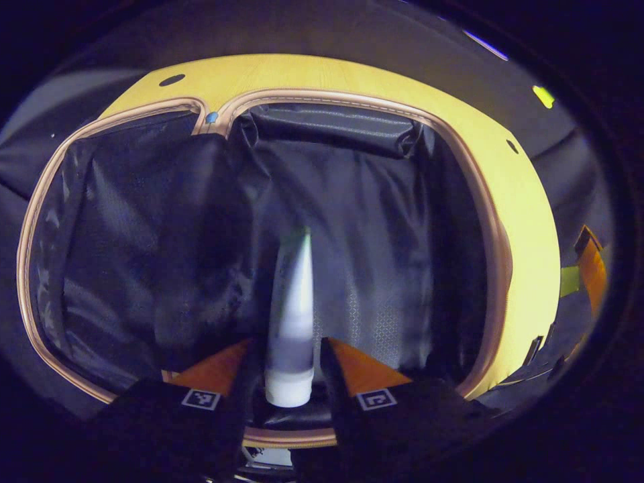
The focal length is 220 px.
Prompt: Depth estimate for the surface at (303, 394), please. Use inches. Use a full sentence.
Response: The camera sees the surface at (303, 394) at a depth of 4.1 in.

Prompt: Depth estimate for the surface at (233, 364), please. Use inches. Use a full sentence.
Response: The camera sees the surface at (233, 364) at a depth of 3.6 in.

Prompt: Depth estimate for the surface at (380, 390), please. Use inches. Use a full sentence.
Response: The camera sees the surface at (380, 390) at a depth of 2.7 in.

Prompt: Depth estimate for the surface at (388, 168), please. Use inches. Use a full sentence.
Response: The camera sees the surface at (388, 168) at a depth of 8.1 in.

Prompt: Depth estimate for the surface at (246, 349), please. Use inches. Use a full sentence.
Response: The camera sees the surface at (246, 349) at a depth of 4.3 in.

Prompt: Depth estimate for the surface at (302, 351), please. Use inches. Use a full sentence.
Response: The camera sees the surface at (302, 351) at a depth of 4.3 in.

